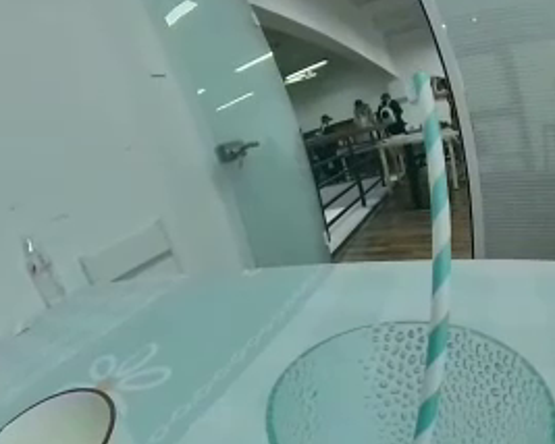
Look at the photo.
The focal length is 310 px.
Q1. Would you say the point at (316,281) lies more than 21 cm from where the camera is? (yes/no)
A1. yes

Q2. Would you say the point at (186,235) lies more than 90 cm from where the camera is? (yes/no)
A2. yes

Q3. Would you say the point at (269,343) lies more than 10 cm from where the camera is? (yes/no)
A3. yes

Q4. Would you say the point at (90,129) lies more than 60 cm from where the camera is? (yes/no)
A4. yes

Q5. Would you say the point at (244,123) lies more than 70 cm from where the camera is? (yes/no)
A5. yes

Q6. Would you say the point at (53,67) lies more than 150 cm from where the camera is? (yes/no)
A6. no

